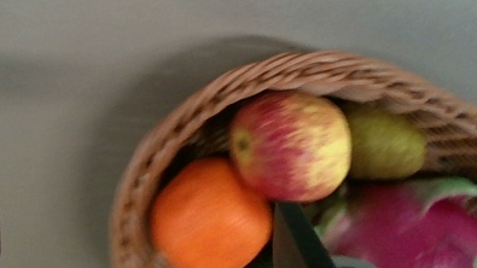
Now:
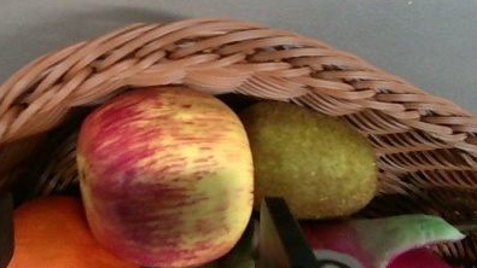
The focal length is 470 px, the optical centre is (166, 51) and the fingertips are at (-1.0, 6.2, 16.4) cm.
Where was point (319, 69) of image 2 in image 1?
[391, 84]
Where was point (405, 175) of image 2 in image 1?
[442, 157]
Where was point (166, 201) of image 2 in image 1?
[300, 159]
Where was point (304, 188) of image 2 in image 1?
[379, 158]
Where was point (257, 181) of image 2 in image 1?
[352, 151]
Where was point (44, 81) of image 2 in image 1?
[228, 87]
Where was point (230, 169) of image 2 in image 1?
[338, 142]
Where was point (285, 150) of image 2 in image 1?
[367, 133]
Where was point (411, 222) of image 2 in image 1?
[446, 183]
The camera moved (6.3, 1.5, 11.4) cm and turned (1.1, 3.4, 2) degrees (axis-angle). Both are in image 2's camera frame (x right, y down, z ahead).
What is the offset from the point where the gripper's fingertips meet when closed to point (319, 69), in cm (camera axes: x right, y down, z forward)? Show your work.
Match in image 1: (391, 84)
Lens distortion: small
Without the rotation = (391, 84) rotated by (-1.1, -3.4, -2) degrees = (359, 85)
Disparity in x = 359 - 319 = 40 px
Pixels from centre = 359 - 166 = 193 px
Depth = (focal length · move right - pixels from centre · move ahead) / disparity = (470 · 6.3 - 193 · 11.4) / 40 = (2961 - 2200.2) / 40 = 760.8 / 40 = 19.0 cm
Right of the camera = (x - centre x) · depth / focal length = (319 - 166) · 19.0 / 470 = 6.2 cm
Down from the camera = (y - centre y) · depth / focal length = (69 - 51) · 19.0 / 470 = 0.7 cm
From the fingertips = (right, down, depth) - fingertips = (6.2, 0.7, 19.0) - (-1.0, 6.2, 16.4) = (7.2, -5.5, 2.6) cm
Would closing now pinch that exact spot? no
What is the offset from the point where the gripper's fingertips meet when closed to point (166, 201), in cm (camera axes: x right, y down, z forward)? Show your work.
Match in image 1: (300, 159)
Lens distortion: small
Without the rotation = (300, 159) rotated by (-1.1, -3.4, -2) degrees = (275, 163)
Disparity in x = 275 - 166 = 109 px
Pixels from centre = 275 - 166 = 109 px
Depth = (focal length · move right - pixels from centre · move ahead) / disparity = (470 · 6.3 - 109 · 11.4) / 109 = (2961 - 1242.6) / 109 = 1718.4 / 109 = 15.8 cm
Right of the camera = (x - centre x) · depth / focal length = (166 - 166) · 15.8 / 470 = 0.0 cm
Down from the camera = (y - centre y) · depth / focal length = (201 - 51) · 15.8 / 470 = 5.0 cm
From the fingertips = (right, down, depth) - fingertips = (0.0, 5.0, 15.8) - (-1.0, 6.2, 16.4) = (1.0, -1.2, -0.6) cm
Would closing now pinch that exact spot? maybe
